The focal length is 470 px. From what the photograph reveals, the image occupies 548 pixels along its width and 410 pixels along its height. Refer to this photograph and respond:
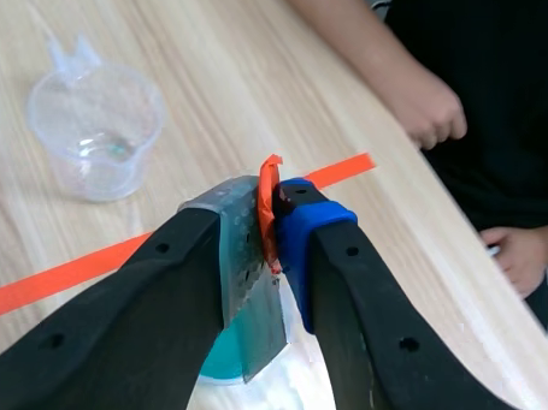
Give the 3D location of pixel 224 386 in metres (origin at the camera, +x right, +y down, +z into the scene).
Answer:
(-0.038, 0.141, 0.377)

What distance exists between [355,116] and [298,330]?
0.832ft

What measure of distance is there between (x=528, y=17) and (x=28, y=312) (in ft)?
1.81

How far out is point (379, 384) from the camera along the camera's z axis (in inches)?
2.39

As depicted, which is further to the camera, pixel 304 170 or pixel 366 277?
pixel 304 170

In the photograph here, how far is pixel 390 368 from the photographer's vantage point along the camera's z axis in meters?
0.06

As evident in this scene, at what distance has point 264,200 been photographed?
12.1 centimetres

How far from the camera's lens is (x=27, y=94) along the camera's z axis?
446 mm

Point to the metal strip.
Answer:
[251, 285]

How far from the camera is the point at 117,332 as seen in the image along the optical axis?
0.07 meters

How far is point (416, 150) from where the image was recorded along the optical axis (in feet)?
1.75

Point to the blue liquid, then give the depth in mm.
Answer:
(225,355), 359 mm

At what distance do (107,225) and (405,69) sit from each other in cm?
36.3

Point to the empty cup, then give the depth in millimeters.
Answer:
(94, 128), 443 millimeters

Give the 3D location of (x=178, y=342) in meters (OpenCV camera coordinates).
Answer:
(-0.017, 0.025, 0.090)

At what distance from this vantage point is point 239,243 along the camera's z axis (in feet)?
0.37

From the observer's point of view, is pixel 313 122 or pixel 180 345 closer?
pixel 180 345

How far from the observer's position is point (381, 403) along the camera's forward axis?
2.40 inches

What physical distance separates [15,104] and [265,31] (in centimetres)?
27.6

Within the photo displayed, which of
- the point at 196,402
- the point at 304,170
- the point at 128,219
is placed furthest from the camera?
the point at 304,170
